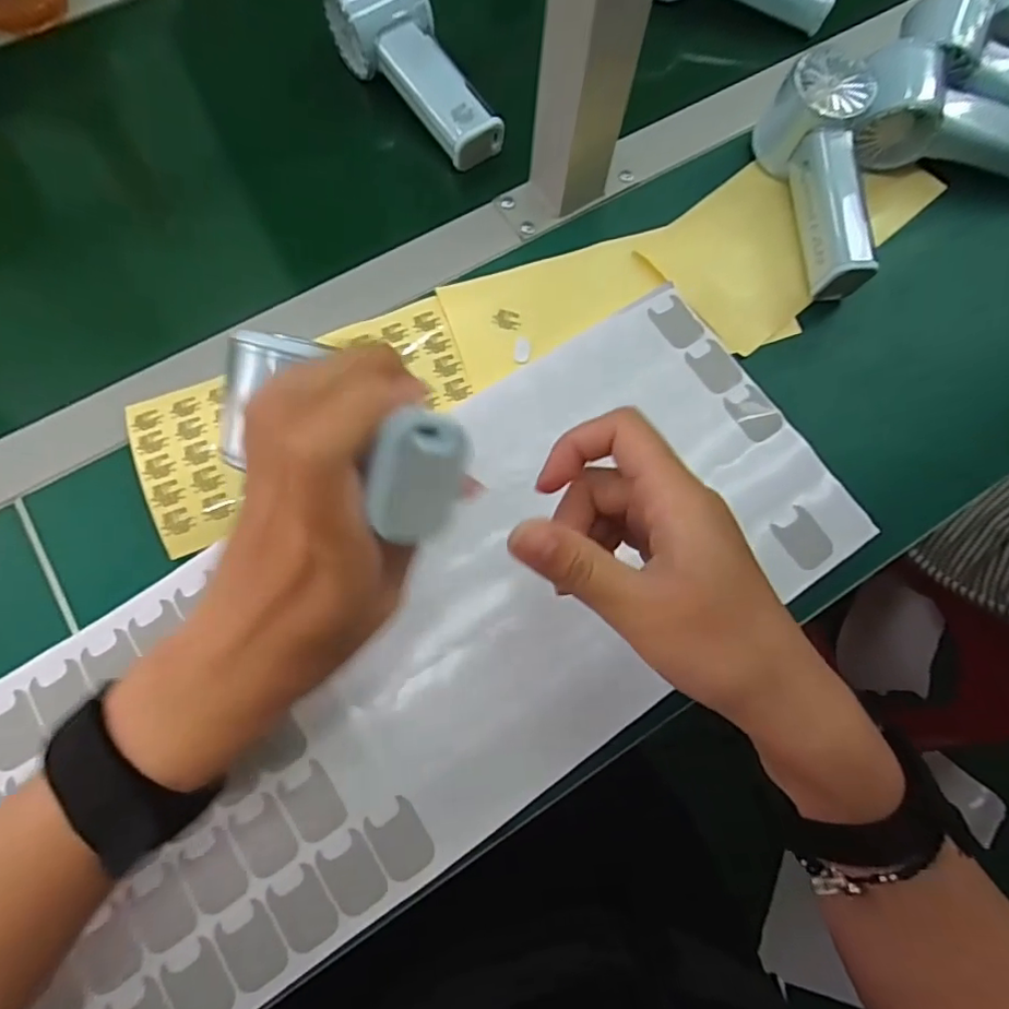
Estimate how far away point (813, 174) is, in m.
0.373
